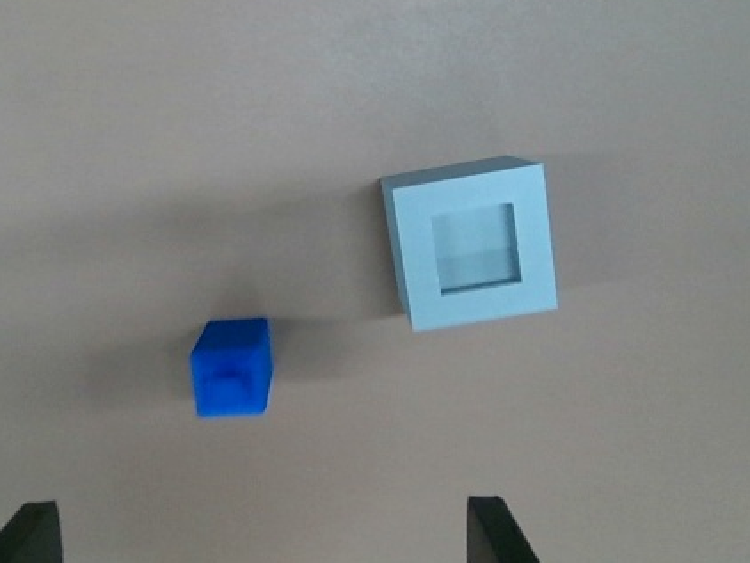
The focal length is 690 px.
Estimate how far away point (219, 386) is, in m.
0.433
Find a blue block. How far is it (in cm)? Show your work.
Pixel: (470, 222)
Endpoints: (394, 254), (550, 230)
Size in pixels = √((550 - 394)² + (254 - 230)²) = 158 px
True size ≈ 9.5 cm
Distance from the camera = focal length · true size / size in pixels = 690 · 9.5 / 158 = 41.5 cm
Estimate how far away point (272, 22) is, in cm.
46.3
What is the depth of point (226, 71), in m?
0.470
